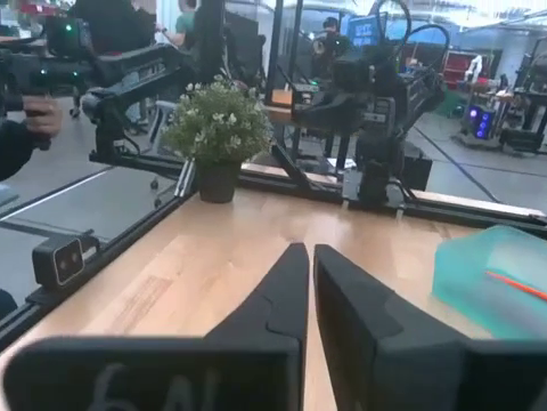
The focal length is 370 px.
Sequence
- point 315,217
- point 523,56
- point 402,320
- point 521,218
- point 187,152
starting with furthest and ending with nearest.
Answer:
point 523,56 → point 521,218 → point 315,217 → point 187,152 → point 402,320

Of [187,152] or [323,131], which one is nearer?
[323,131]

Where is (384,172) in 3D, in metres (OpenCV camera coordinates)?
(0.221, -0.065, 0.742)

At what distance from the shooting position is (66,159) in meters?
3.345

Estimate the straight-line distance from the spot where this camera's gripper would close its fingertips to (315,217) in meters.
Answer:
0.602

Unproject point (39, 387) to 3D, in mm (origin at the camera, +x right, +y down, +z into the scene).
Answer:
(-23, 18, 35)

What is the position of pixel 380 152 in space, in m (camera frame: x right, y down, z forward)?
(0.208, -0.104, 0.725)

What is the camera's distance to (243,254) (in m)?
0.546

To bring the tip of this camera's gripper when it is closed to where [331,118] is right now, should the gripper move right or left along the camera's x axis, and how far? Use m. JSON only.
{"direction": "right", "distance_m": 0.076}

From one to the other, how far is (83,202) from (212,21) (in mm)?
2258

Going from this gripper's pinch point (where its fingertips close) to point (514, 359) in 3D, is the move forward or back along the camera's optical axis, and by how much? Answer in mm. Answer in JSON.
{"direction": "back", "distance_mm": 72}

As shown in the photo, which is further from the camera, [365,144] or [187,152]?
[365,144]

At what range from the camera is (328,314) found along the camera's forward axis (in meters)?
0.090

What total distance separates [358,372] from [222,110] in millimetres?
593

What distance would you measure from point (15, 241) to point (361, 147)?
2.127 m

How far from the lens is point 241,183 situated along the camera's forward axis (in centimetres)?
81.3

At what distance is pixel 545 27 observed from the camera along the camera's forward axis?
4956mm

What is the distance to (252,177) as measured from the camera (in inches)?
32.46

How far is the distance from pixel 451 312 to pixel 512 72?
5.943m

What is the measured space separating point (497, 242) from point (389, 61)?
0.331 metres

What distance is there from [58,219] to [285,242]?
7.245ft

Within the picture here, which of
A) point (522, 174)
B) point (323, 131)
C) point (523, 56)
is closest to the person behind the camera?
point (323, 131)

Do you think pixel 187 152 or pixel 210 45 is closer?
pixel 187 152

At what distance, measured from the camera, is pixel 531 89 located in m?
5.068

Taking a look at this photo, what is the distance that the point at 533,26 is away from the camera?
4.982 metres

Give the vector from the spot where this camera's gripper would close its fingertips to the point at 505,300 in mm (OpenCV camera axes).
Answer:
(279, 100, 351)

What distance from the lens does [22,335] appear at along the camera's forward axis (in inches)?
13.92
